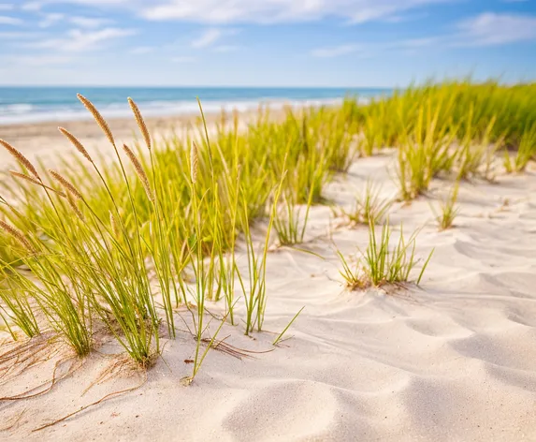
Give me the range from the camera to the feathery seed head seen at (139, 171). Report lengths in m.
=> 1.259m
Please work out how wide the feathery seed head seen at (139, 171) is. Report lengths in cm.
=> 1.6cm
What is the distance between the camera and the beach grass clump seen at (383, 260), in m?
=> 1.820m
